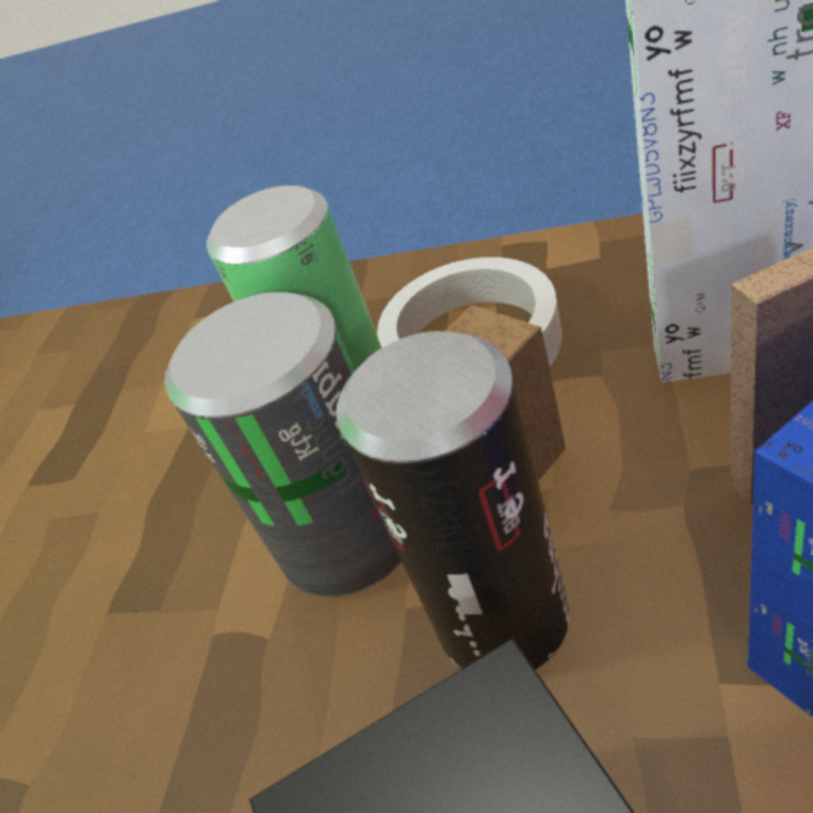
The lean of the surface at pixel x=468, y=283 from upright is 0°.
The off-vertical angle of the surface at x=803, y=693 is 0°.
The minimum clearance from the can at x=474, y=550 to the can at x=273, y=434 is 2.7 centimeters.
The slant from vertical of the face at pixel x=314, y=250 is 0°.
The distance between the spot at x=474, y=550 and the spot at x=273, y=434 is 8.2 centimeters.
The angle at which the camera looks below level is 42°.
